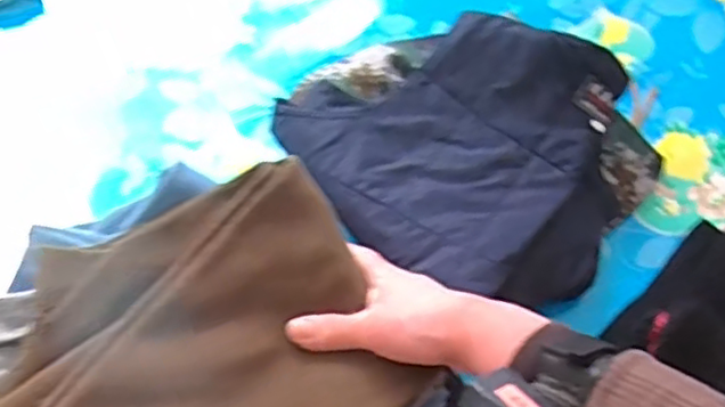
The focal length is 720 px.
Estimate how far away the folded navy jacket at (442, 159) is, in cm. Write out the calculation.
Endpoints: (285, 149), (656, 151)
Physical span ≈ 38.2 cm
Span in the image = √((656 − 285)² + (151 − 149)²) = 371 px
Depth = focal length × physical span / span in the image = 720 × 38.2 / 371 = 74.1 cm
